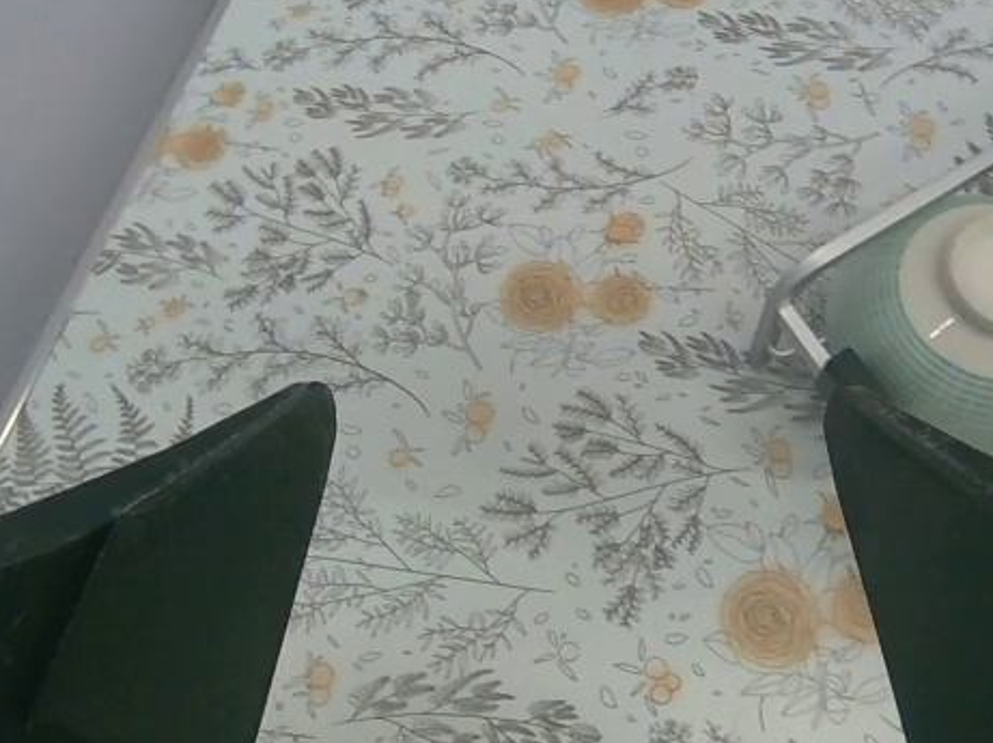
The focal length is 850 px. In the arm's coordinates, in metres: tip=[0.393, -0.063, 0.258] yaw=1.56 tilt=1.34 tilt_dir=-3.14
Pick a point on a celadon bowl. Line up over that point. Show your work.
Celadon bowl: pixel (985, 313)
Where the gripper would land: (613, 595)
Error right in the picture ≈ 0.132 m
Error up in the picture ≈ 0.076 m
Picture right, in the arm's axes = (cos(yaw), sin(yaw)) = (cos(1.56), sin(1.56)) = (0.011, 1.000)
Picture up, in the arm's axes = (-sin(yaw), cos(yaw)) = (-1.000, 0.011)
Move = error right × picture right + error up × picture up = 0.132 × (0.011, 1.000) + 0.076 × (-1.000, 0.011) = (-0.075, 0.133) m
New position = tip + move = (0.393, -0.063) + (-0.075, 0.133) = (0.318, 0.070) m
Length of the move = √((-0.075)² + 0.133²) = 0.153 m
Lined up before the move (within 0.02 m)? 0.153 ≥ 0.02, so no
